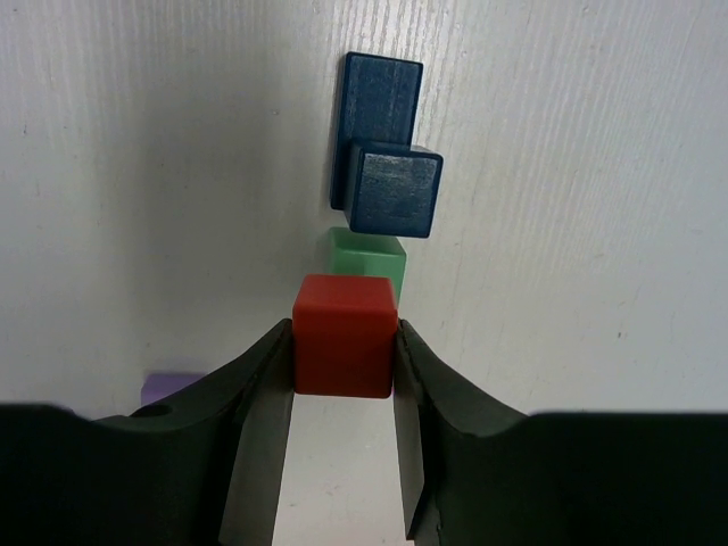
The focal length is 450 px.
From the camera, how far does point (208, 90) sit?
0.173 m

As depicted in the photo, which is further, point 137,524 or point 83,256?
point 83,256

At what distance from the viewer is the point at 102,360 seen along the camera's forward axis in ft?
0.698

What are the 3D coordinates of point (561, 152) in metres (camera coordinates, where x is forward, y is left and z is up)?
(0.200, -0.089, 0.057)

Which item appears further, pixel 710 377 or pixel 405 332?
pixel 710 377

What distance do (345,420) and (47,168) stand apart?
18.2cm

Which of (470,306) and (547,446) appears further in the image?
(470,306)

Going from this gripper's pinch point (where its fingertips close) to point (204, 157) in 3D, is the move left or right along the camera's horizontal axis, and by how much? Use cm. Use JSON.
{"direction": "left", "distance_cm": 6.0}

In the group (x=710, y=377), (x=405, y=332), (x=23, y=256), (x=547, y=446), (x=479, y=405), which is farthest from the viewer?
(x=710, y=377)

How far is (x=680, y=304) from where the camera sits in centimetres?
24.0

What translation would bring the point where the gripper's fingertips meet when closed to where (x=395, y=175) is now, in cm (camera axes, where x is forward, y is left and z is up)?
(0.2, -1.7, 5.2)

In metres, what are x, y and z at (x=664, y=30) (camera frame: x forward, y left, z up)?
(0.185, -0.126, 0.105)

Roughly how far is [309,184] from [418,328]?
9.0cm

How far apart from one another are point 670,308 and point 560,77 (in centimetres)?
14.3

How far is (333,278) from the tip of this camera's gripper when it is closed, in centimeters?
1.8

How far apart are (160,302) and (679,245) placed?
25.8 cm

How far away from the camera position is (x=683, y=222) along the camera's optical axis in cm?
22.1

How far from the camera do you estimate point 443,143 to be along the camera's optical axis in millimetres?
193

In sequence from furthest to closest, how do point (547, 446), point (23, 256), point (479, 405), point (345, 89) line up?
point (23, 256)
point (345, 89)
point (479, 405)
point (547, 446)

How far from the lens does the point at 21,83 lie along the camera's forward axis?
16.5cm

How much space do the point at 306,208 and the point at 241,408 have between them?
0.128m

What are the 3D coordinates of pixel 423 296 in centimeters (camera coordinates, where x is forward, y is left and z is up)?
(22.0, -2.9, -0.8)

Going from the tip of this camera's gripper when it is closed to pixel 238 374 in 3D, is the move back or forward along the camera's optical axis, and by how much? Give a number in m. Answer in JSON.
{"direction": "back", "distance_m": 0.055}

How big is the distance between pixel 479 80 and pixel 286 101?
3.16 inches

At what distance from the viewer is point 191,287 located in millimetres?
204

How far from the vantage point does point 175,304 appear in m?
0.206

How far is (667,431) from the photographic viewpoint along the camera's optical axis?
0.108 ft
